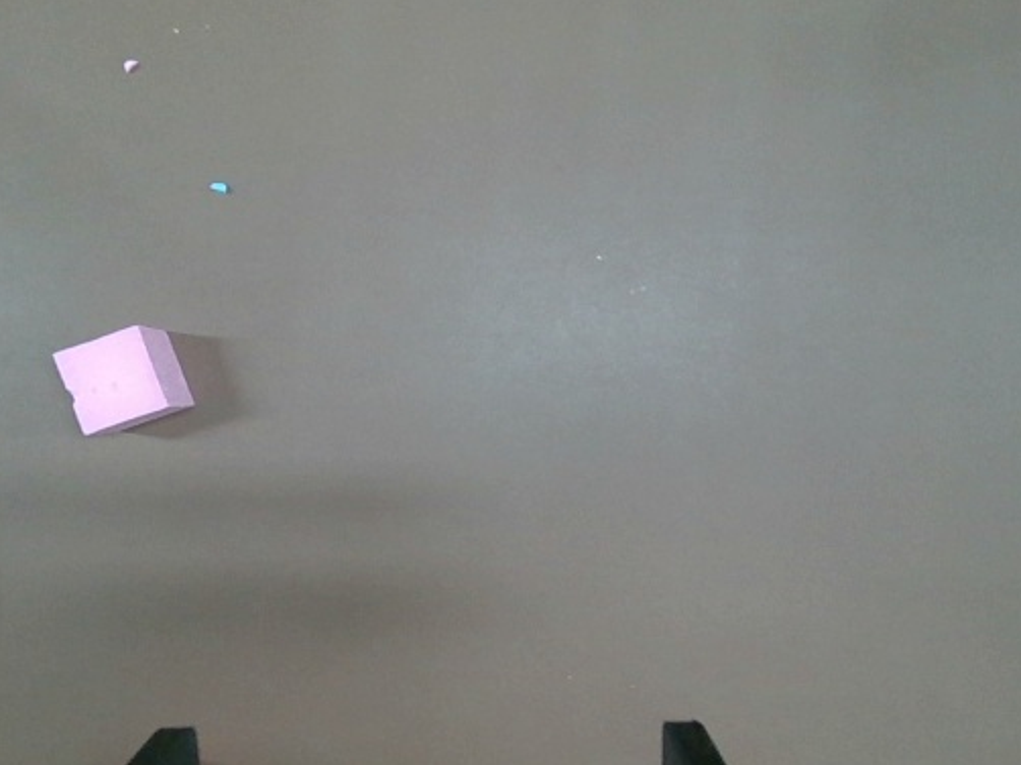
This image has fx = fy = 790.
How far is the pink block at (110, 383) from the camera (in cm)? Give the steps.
Actual size ~ 7.3 cm
Edges: (73, 397), (177, 360)
Apparent size = sqrt((177 - 73)**2 + (397 - 360)**2) = 110 px
Distance = focal length * actual size / apparent size = 790 * 7.3 / 110 = 52.4 cm
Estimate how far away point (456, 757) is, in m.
0.625
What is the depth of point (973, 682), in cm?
63.5
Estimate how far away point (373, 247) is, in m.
0.590
